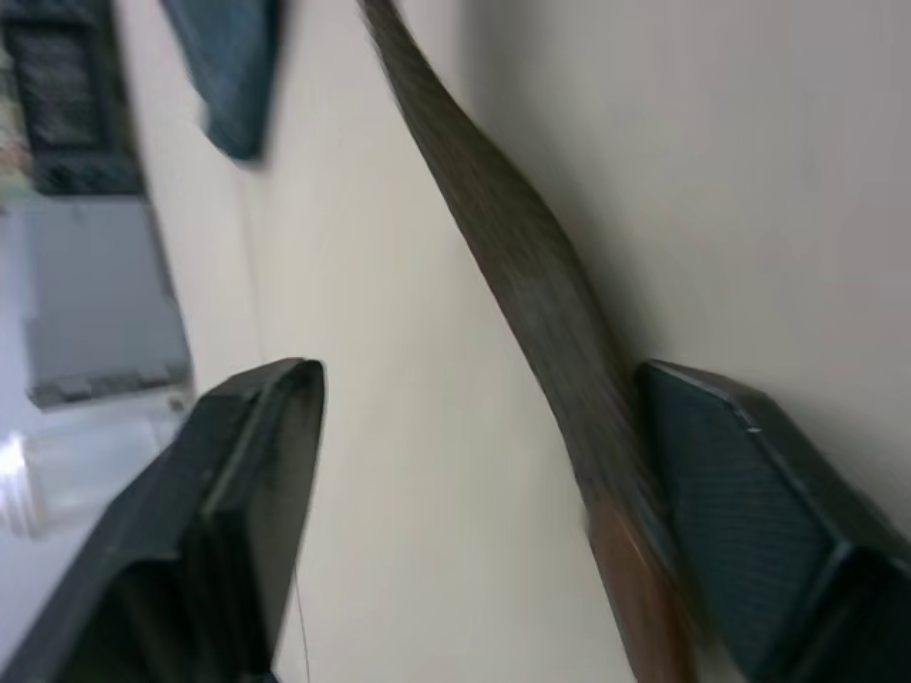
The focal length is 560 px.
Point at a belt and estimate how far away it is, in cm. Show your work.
Pixel: (541, 298)
Edge pixels: (518, 344), (599, 311)
Size in pixels = √((599 − 518)² + (344 − 311)²) = 87 px
Actual size ≈ 1.4 cm
Distance from the camera = focal length × actual size ÷ size in pixels = 560 × 1.4 ÷ 87 = 9.0 cm
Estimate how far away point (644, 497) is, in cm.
8.1
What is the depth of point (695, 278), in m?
0.089
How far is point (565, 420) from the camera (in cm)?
8.8
